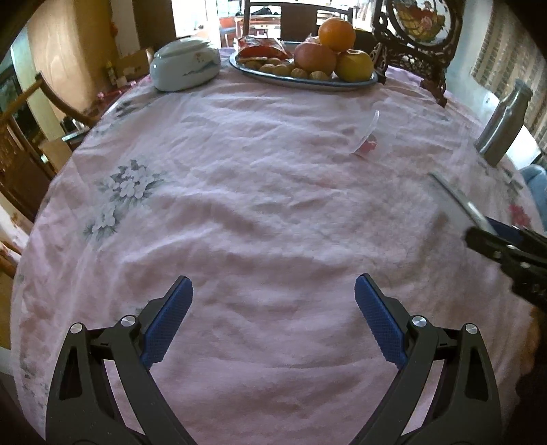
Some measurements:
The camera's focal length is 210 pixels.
**please estimate depth for pixel (251, 75)
Answer in metres.**
Looks like 0.309 meters.

**Depth to the white lidded bowl at (185, 65), please. Answer in metres.**
That's 0.256 meters.

**Could you check if the fruit plate at (304, 77) is closer to the camera than 0.7 meters? True or false?**
true

**Say which is more distant from the camera: pixel (167, 321) or pixel (137, 223).**
I think pixel (137, 223).

**How far is the fruit plate at (304, 77) located from the white lidded bowl at (185, 65), in metres?**
Looks like 0.200 meters.

